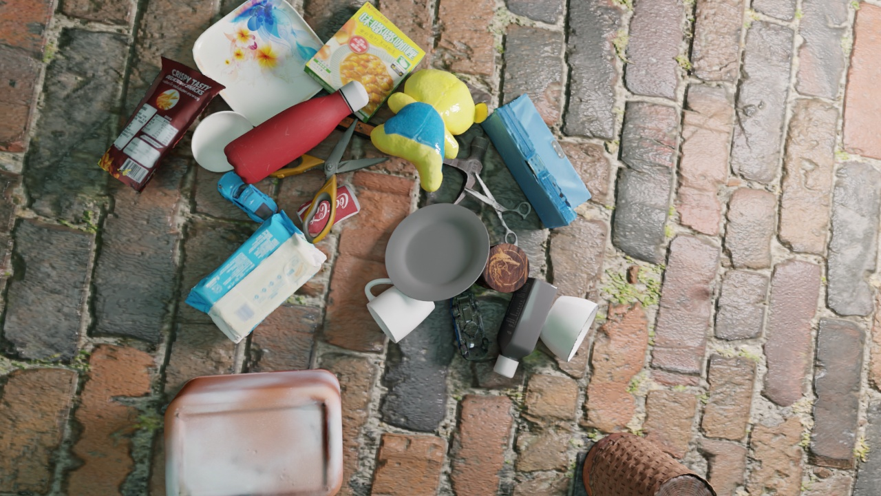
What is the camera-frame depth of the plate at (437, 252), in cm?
104.2
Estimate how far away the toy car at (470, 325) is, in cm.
109.4
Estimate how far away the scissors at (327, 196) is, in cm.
101.7
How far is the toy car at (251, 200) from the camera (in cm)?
103.0
